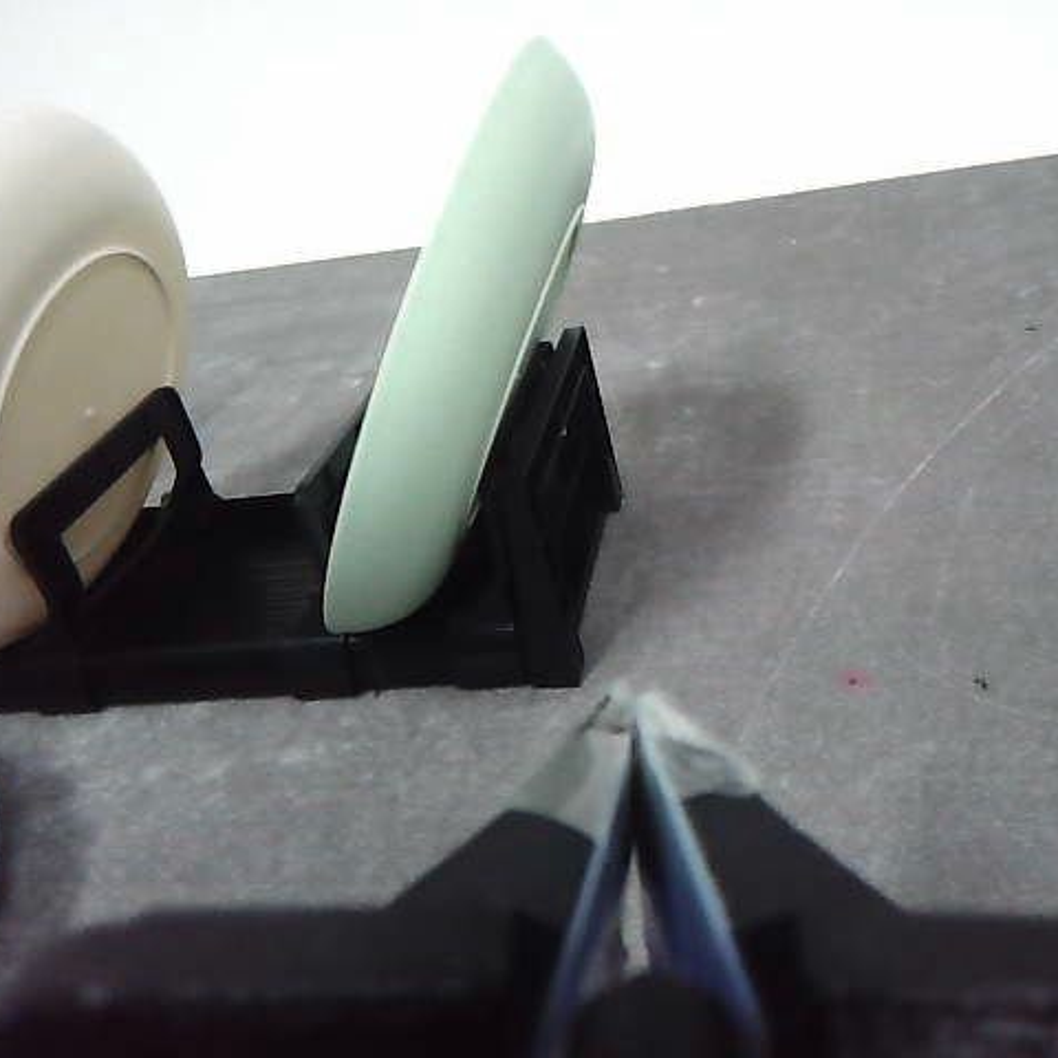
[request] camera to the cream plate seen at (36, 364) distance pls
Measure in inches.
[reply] 12.4
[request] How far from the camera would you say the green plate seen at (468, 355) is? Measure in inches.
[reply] 9.6
